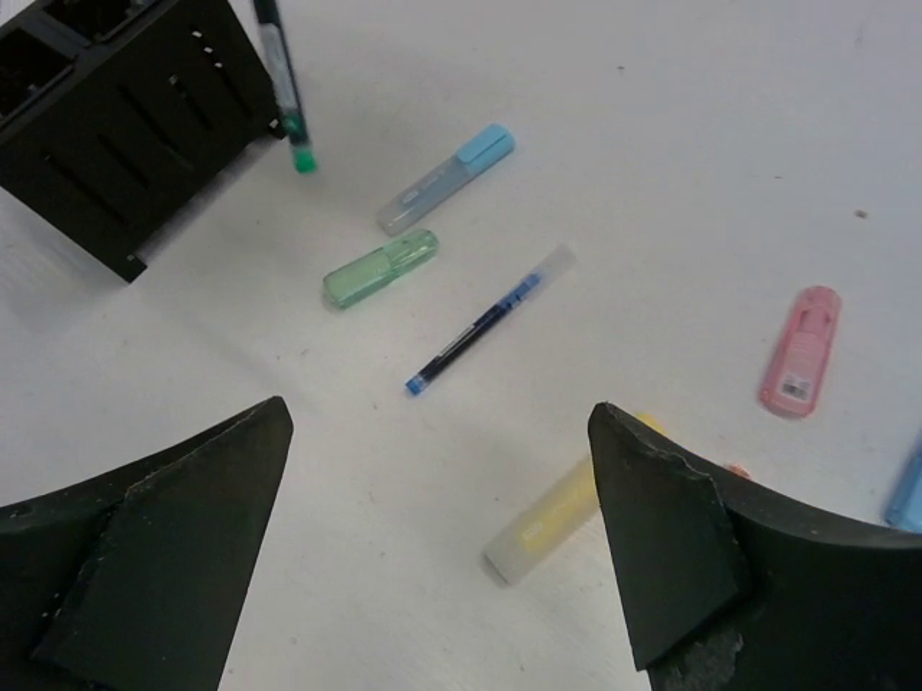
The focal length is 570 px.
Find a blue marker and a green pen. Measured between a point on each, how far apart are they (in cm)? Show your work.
Blue marker: pixel (562, 258), depth ≈ 38.3 cm
Green pen: pixel (350, 284), depth ≈ 38.6 cm
Difference across the image ≈ 14.5 cm
Depth difference = 38.6 − 38.3 = 0.3 cm
Straight-line distance = √(difference across the image² + depth difference²) = √(14.5² + 0.3²) = 14.5 cm
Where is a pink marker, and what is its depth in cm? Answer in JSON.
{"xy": [793, 385], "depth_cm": 31.1}
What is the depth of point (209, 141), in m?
0.42
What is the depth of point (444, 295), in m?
0.39
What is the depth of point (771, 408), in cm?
31.6
